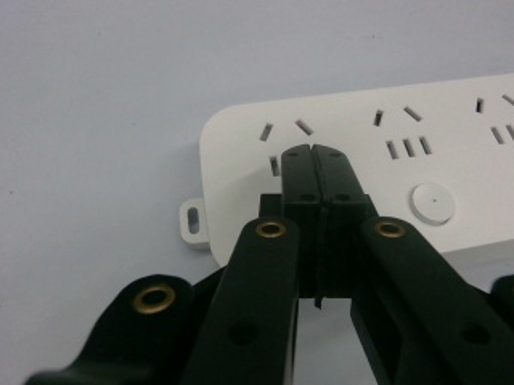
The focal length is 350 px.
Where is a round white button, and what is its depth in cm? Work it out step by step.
Pixel: (431, 202)
Edge pixels: (410, 204), (453, 204)
Size in pixels = 453 − 410 = 43 px
Physical size ≈ 1.5 cm
Distance from the camera = focal length × physical size ÷ size in pixels = 350 × 1.5 ÷ 43 = 12.2 cm
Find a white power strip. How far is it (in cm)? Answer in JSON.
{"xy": [487, 156], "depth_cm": 12.6}
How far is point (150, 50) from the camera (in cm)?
18.3
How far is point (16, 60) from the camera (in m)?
0.18
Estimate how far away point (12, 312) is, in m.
0.12
